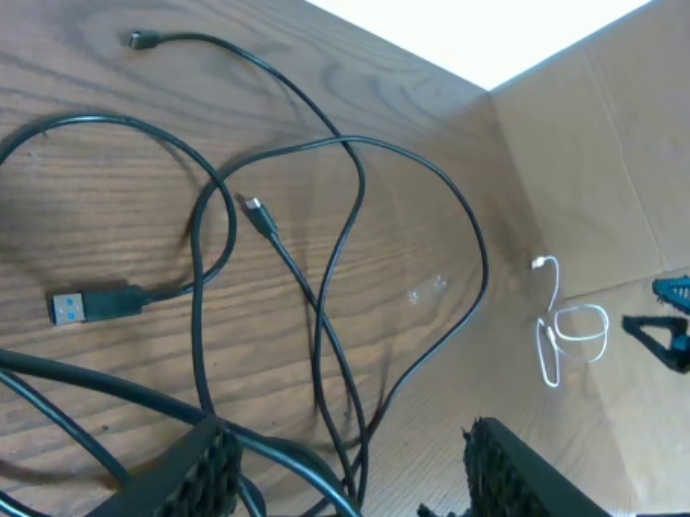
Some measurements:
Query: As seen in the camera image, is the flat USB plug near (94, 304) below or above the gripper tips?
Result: Above
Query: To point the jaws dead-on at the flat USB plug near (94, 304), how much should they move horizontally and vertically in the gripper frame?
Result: Left: 11.8 cm, down: 4.0 cm
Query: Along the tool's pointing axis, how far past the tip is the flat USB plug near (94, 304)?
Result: 12.4 cm
